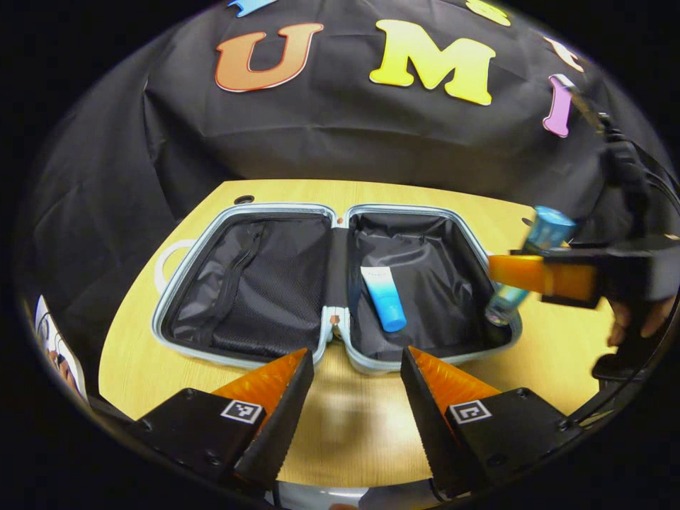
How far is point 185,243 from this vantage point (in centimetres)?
38.3

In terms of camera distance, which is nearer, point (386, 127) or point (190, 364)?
point (190, 364)

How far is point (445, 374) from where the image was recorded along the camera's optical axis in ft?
0.313

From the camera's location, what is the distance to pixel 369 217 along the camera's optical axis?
0.402 m

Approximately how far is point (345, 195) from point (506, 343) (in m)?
0.506

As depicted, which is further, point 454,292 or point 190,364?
point 454,292

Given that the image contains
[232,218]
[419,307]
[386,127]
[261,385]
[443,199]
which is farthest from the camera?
[443,199]

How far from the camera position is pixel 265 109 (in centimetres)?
46.3

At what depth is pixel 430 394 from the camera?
80 millimetres

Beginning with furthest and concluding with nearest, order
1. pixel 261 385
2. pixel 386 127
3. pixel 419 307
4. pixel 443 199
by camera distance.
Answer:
pixel 443 199 → pixel 386 127 → pixel 419 307 → pixel 261 385

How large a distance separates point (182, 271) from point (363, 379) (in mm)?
276

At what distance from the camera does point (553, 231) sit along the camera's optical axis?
134 mm

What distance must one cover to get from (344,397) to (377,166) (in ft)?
1.983

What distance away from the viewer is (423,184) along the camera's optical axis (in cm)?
61.4

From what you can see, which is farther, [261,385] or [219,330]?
[219,330]

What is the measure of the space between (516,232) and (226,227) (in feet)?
2.248

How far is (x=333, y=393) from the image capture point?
0.690ft

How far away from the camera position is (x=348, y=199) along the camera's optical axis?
1.800 feet

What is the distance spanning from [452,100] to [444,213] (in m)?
0.380

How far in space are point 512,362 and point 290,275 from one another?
0.351 m

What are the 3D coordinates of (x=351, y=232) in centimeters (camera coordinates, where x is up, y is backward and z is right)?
(4.2, -37.1, 1.9)

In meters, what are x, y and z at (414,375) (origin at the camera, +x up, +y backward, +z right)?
(-0.075, -0.102, 0.039)

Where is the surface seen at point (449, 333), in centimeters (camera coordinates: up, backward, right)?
(-12.1, -26.5, 14.7)
